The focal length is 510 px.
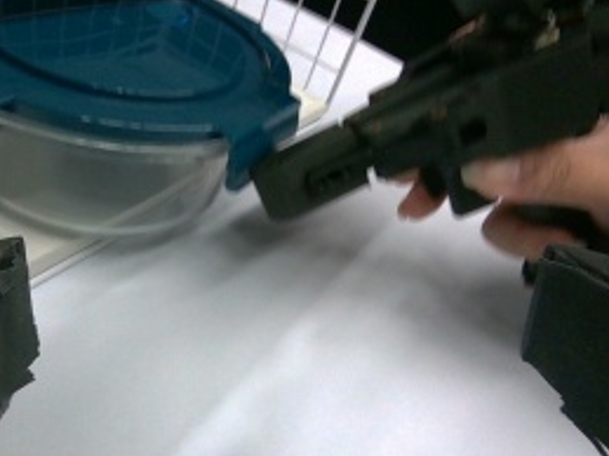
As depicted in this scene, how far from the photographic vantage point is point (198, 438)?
17.2cm

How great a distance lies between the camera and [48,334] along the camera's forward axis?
0.581 feet

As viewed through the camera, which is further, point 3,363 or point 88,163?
point 88,163

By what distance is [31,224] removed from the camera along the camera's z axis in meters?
0.19

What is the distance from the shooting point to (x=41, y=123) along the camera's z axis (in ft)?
0.51

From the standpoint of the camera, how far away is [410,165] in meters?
0.18

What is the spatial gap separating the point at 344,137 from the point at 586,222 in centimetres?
10.1

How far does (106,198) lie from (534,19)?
166 millimetres

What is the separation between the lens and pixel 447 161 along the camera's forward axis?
6.96 inches

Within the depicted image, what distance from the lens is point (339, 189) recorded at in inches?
7.59

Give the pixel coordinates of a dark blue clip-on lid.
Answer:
(88,66)

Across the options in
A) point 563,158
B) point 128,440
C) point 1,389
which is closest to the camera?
point 1,389

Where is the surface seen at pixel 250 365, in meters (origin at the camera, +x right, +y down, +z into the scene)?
(-0.022, 0.055, 0.202)

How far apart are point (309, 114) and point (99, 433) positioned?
0.26m

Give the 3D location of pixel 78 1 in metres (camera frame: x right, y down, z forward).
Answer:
(-0.102, -0.103, 0.221)

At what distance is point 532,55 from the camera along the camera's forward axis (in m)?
0.17

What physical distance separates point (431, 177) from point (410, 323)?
0.08 meters

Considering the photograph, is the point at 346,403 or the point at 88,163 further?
the point at 346,403
